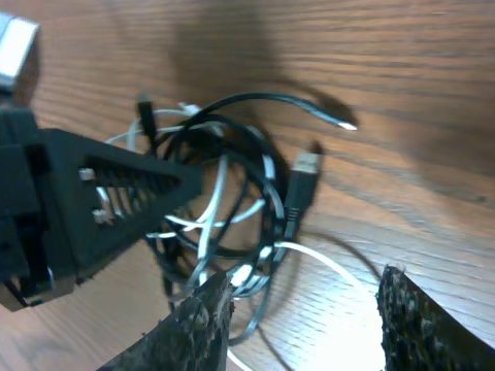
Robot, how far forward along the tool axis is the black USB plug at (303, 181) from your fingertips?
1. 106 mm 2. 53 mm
1

